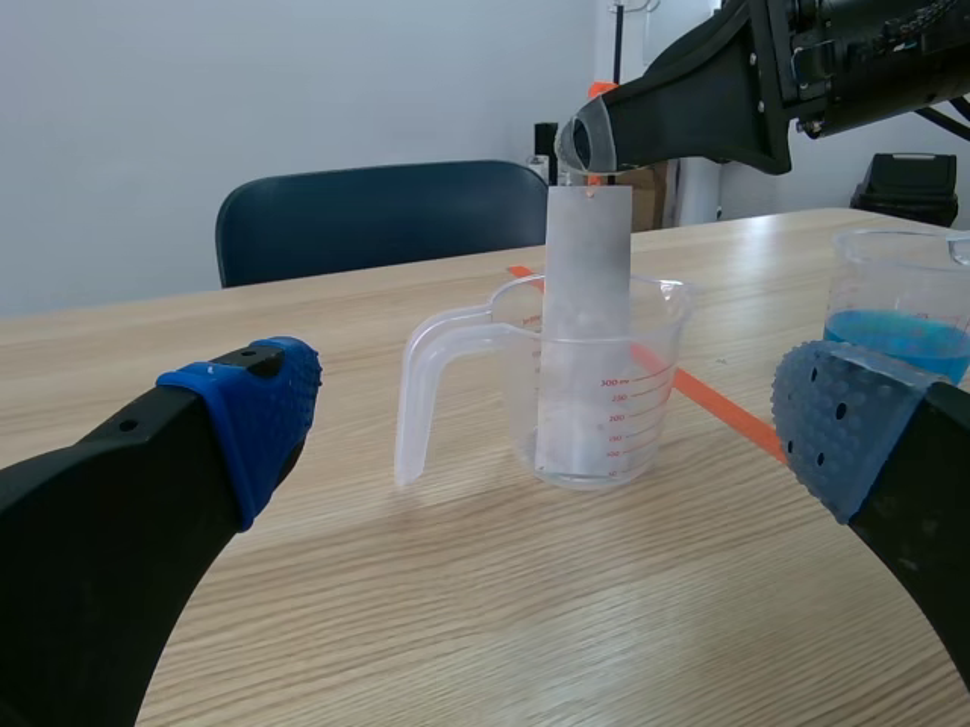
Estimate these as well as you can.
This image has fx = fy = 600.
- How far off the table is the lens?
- Approx. 18.3 cm
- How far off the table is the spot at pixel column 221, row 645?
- Approx. 0.0 cm
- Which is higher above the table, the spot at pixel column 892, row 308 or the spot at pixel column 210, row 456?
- The spot at pixel column 210, row 456
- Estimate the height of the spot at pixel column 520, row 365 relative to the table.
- Approx. 7.0 cm
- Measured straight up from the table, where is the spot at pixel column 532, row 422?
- Approx. 3.9 cm
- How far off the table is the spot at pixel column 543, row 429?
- Approx. 3.8 cm
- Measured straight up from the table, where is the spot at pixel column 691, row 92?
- Approx. 17.4 cm
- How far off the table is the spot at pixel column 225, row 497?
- Approx. 12.3 cm
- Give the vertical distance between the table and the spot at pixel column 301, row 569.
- Approx. 0.0 cm
